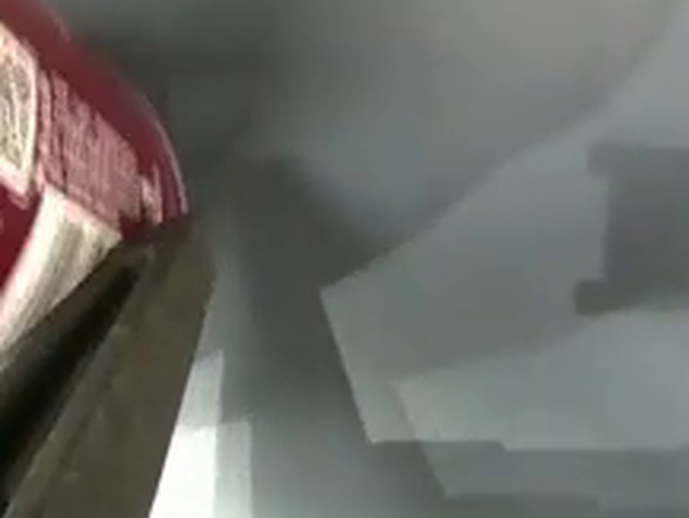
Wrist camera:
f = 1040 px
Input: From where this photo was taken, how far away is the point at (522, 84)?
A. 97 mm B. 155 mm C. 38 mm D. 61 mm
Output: B
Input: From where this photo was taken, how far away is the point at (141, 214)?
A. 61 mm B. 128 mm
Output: B
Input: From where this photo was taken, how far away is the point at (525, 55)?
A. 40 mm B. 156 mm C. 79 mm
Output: B
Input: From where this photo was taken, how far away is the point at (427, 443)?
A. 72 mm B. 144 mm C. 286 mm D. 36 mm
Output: B
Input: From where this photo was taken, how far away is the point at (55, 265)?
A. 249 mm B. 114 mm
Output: B
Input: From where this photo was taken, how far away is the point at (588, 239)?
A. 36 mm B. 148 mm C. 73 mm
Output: B
